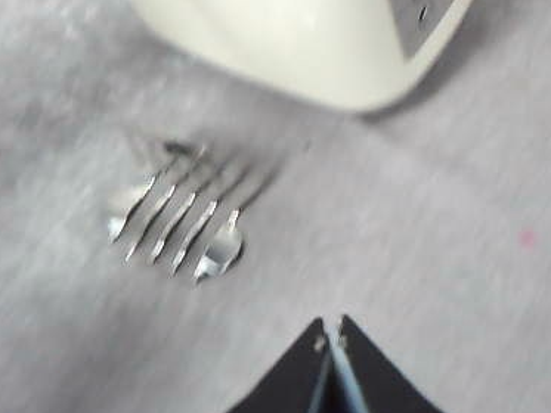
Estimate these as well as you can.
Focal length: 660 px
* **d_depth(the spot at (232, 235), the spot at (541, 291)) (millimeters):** 83
